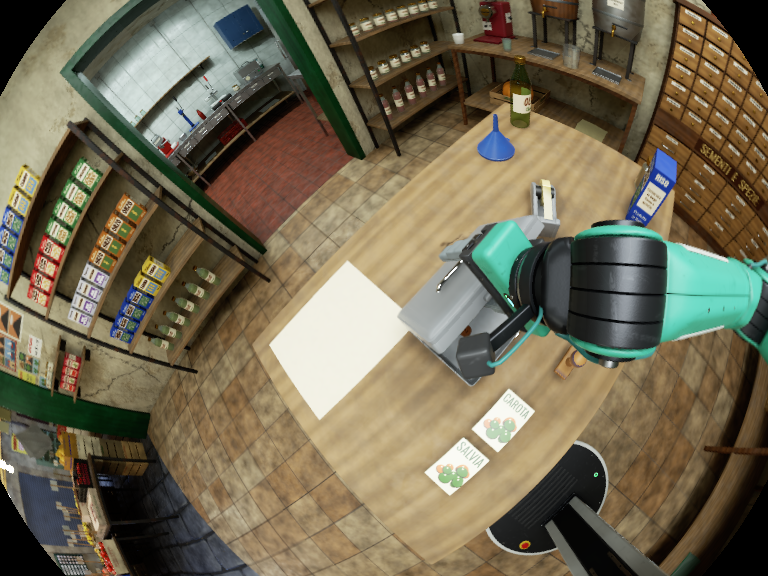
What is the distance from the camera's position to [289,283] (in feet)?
5.984

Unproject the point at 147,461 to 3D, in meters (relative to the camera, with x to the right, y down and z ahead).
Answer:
(-2.568, 1.884, 1.485)

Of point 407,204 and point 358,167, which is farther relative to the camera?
point 358,167

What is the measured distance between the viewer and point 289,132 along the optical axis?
2991 millimetres

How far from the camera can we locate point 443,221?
59.9 centimetres

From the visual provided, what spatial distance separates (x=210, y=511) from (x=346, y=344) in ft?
7.703

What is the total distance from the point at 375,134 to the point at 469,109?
1013 mm

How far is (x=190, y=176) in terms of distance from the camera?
126.69 inches

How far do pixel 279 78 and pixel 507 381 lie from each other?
17.453 ft

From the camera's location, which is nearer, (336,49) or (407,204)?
(407,204)

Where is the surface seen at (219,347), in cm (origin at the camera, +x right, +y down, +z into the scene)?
(-137.7, 49.8, 182.4)

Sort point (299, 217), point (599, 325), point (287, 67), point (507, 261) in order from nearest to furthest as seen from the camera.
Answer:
point (599, 325) → point (507, 261) → point (299, 217) → point (287, 67)

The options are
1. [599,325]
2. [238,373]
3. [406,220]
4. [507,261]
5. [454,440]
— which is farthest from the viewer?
[238,373]

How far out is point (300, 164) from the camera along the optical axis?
8.113 feet

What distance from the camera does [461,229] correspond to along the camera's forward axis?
22.66 inches

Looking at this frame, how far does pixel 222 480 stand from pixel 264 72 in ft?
16.112

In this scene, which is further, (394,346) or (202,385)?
(202,385)

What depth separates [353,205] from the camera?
1935 mm

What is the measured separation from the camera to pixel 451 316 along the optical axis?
311 millimetres

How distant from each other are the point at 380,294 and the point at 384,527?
135.6 centimetres

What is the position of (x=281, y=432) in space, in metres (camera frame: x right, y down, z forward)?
(-0.654, 0.922, 1.383)

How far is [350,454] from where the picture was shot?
0.450 meters

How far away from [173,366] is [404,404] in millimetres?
2144
